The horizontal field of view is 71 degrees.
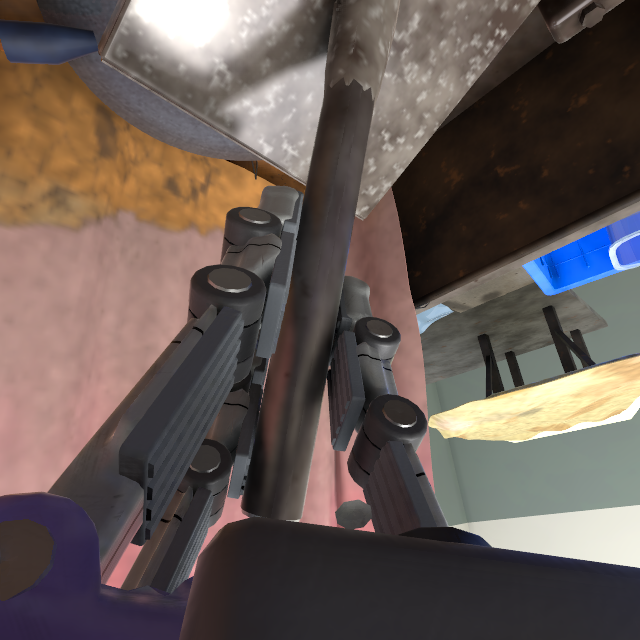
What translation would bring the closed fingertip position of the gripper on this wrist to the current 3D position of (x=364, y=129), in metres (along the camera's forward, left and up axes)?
(-0.001, -0.020, 0.065)

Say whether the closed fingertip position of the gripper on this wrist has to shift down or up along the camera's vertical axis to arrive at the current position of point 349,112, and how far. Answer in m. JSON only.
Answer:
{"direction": "up", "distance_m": 0.069}

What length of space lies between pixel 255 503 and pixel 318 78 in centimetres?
16.3

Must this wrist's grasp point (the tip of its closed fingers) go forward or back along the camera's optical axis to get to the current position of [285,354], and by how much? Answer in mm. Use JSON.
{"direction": "back", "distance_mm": 20}

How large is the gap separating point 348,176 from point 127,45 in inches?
3.41

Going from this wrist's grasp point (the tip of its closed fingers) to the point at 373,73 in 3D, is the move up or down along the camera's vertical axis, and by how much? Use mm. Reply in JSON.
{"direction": "up", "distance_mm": 85}

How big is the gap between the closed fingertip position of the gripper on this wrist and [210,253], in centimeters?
23.4

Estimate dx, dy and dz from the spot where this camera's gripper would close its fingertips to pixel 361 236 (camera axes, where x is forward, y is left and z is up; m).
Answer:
(0.257, -0.043, 0.076)

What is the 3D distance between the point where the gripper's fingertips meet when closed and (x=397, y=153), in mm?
121

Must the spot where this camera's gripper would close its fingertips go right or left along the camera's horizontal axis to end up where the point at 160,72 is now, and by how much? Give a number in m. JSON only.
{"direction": "left", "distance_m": 0.052}

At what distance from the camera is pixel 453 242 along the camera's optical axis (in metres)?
0.382

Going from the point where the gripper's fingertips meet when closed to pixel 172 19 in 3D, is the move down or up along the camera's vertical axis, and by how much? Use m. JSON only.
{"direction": "up", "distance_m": 0.101}

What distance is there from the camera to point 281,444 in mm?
128

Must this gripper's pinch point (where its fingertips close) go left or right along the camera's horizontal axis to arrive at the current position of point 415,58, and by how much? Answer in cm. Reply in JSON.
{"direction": "right", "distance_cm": 4.7}

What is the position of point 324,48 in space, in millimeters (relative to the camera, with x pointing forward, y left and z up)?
(179, -2, 107)

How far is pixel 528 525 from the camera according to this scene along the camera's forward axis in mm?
1891

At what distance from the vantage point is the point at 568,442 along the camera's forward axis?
6.099ft

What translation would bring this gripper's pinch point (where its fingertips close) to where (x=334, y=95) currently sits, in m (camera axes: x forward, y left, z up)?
(0.000, -0.010, 0.076)

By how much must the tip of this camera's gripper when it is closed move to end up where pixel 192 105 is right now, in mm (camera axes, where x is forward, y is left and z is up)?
(18, 44, 82)
